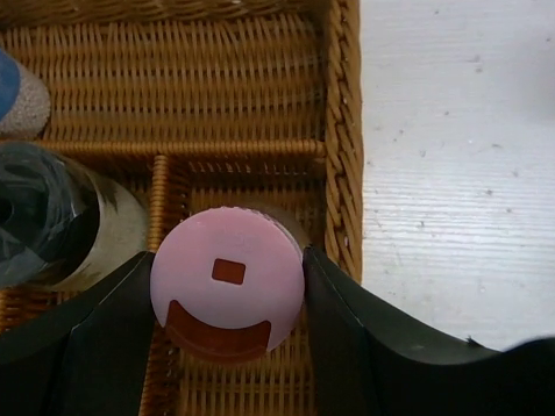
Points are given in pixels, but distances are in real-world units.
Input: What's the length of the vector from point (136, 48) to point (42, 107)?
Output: That's roughly 0.076 m.
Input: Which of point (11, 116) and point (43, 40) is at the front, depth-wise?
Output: Point (11, 116) is in front.
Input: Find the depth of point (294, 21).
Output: Looks like 0.299 m.
